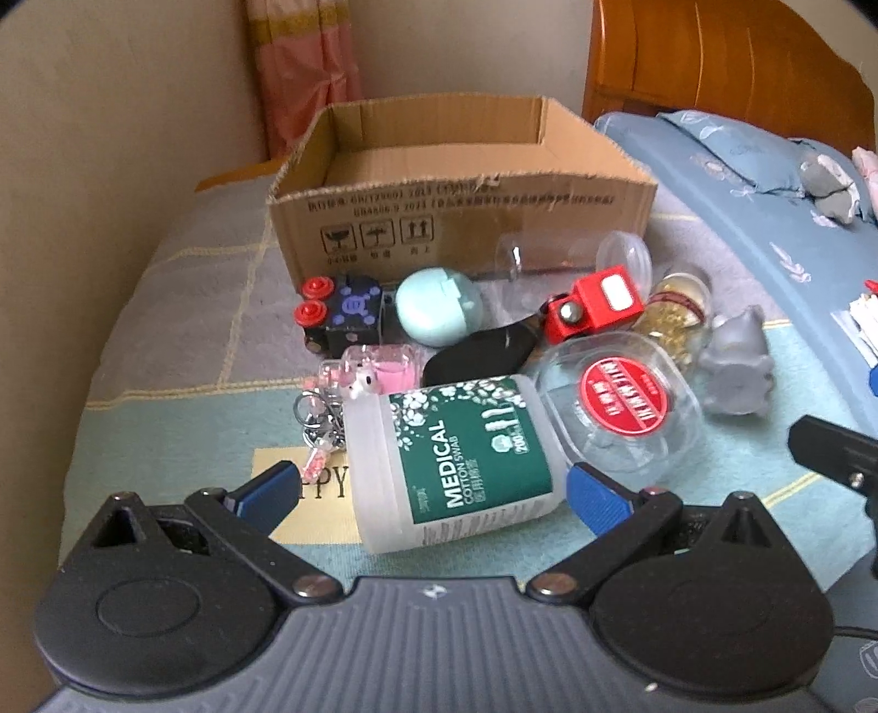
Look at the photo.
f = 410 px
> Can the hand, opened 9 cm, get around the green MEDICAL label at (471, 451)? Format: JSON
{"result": true}
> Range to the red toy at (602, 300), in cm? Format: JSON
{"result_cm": 18.8}
